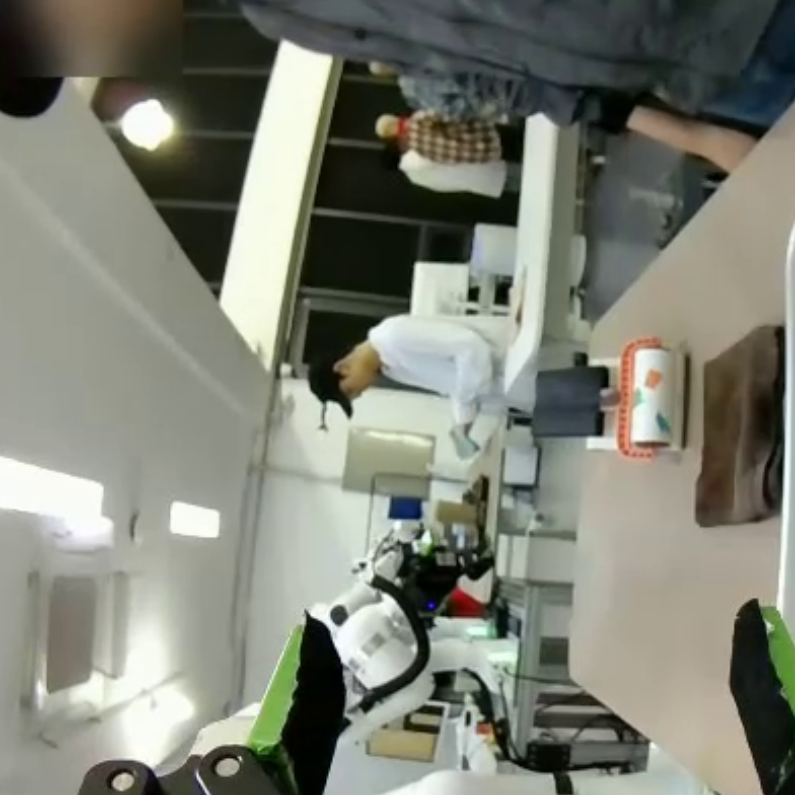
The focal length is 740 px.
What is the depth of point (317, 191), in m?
6.726
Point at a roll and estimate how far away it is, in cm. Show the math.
Location: (652, 366)
Opposite edges: (651, 445), (655, 348)
Size in pixels = √((655 − 651)² + (445 − 348)²) = 97 px
Physical size ≈ 10.6 cm
Distance from the camera = focal length × physical size / size in pixels = 740 × 10.6 / 97 = 80.9 cm
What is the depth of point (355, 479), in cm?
591.1
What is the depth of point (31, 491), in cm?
243.8
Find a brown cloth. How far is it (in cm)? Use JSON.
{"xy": [741, 477], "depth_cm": 60.3}
